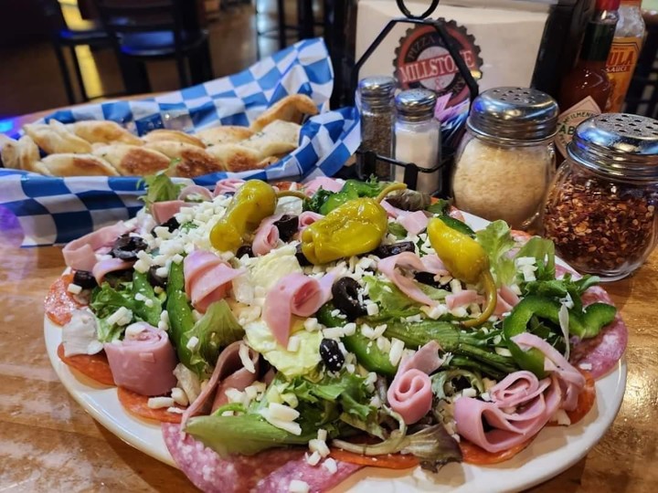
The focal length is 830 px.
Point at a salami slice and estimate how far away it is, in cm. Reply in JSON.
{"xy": [306, 476], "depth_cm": 42.0}
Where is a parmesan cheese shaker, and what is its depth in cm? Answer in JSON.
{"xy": [507, 155], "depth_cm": 60.9}
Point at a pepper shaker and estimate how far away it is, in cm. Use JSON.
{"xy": [377, 120], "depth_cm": 70.4}
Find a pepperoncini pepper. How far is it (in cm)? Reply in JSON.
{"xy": [464, 263], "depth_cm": 48.6}
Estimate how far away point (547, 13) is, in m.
0.662
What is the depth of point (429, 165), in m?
0.664
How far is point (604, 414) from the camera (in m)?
0.444
